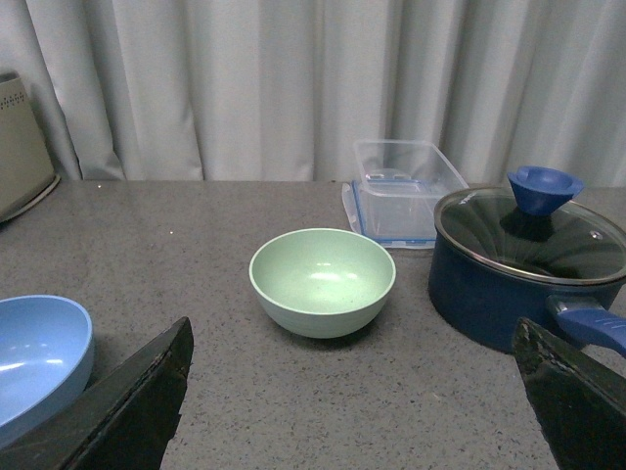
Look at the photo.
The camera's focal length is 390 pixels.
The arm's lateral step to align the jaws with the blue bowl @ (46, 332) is 24 centimeters left.
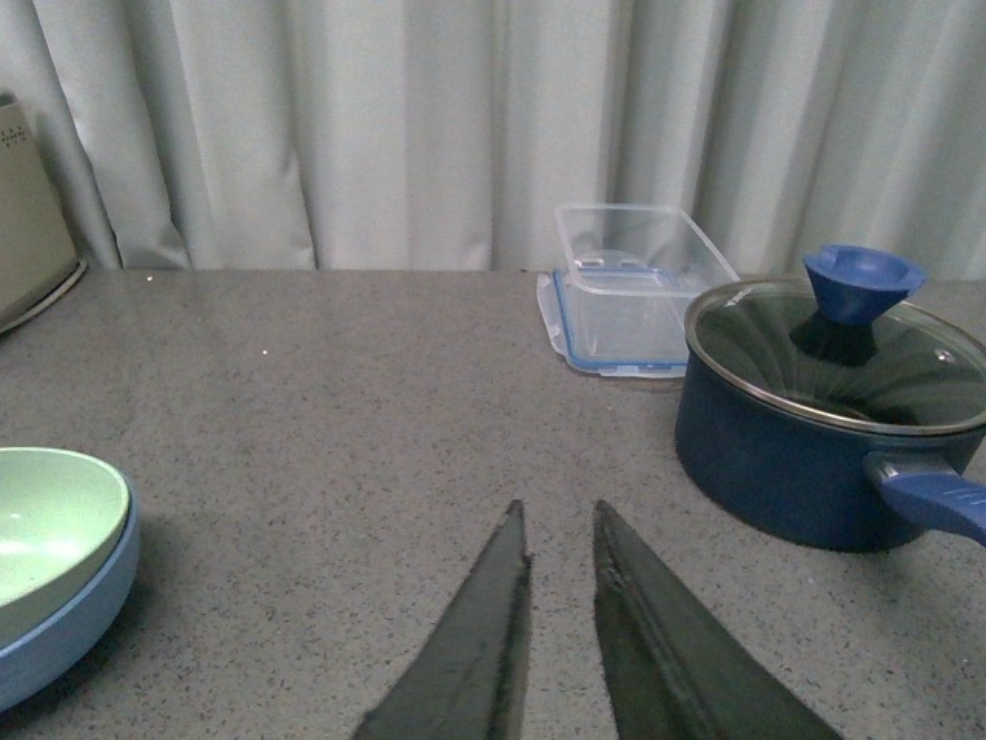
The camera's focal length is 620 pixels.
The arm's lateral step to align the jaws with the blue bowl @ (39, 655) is 19 centimeters left.
